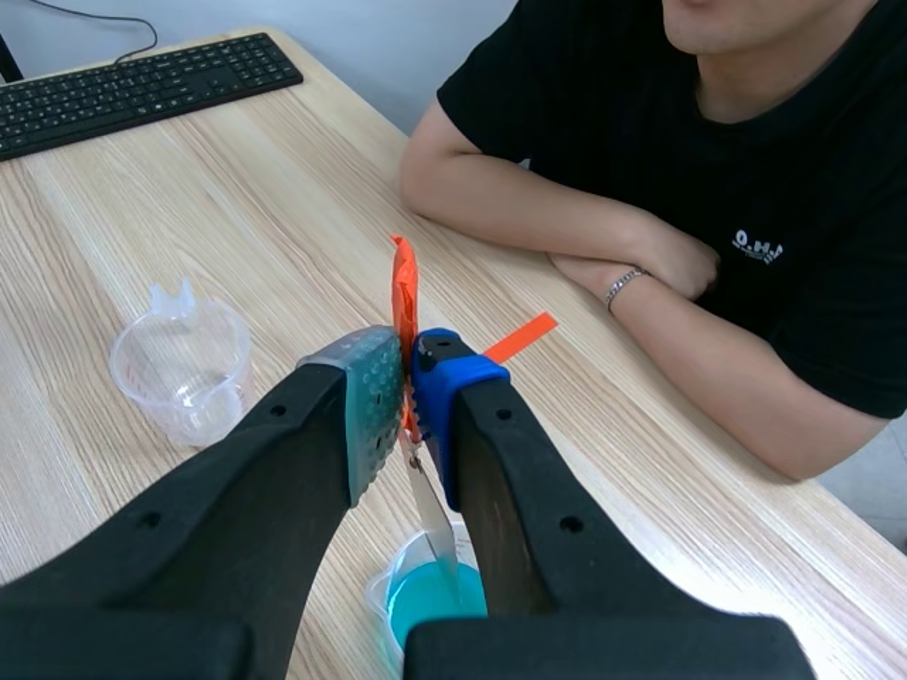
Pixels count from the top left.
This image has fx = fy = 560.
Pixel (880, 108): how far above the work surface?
25.6 centimetres.
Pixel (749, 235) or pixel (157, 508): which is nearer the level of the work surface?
Pixel (749, 235).
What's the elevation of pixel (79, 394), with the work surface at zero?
0.0 centimetres.
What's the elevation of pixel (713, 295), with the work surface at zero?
2.9 centimetres.
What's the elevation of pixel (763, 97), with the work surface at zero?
22.4 centimetres.
